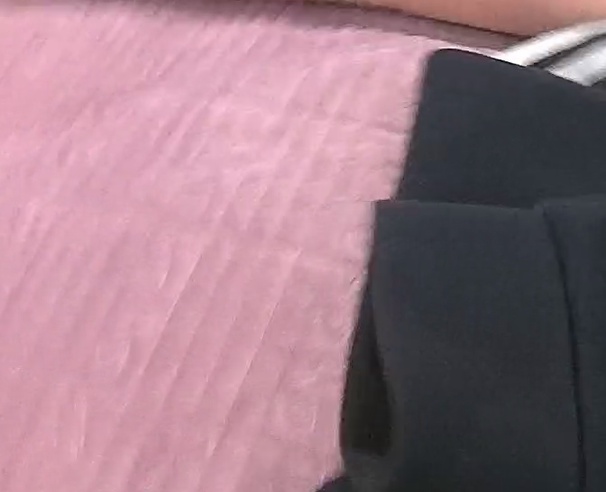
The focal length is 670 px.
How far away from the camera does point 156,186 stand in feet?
0.98

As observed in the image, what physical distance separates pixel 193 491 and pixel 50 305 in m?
0.10

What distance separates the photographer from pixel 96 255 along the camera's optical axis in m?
0.28

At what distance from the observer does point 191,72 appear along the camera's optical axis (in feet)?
1.11

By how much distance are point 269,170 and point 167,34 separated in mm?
128

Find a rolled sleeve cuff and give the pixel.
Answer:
(448, 361)

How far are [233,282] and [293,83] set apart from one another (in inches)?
4.48

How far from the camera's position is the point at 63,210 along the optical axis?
29.9 centimetres

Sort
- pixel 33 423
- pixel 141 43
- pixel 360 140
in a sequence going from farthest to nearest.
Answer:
pixel 141 43, pixel 360 140, pixel 33 423

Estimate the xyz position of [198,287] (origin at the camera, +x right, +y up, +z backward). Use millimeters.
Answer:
(-41, -16, -262)

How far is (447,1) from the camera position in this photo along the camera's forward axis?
31.4cm

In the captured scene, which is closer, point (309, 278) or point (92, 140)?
point (309, 278)

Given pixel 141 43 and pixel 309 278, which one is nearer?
pixel 309 278

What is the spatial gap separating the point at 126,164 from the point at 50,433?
0.425 feet

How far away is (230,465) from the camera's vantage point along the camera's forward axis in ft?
0.72

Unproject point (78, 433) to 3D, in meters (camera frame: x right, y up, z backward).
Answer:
(-0.084, -0.066, -0.234)

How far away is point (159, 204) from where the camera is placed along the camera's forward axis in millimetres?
291

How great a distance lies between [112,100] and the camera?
0.34m
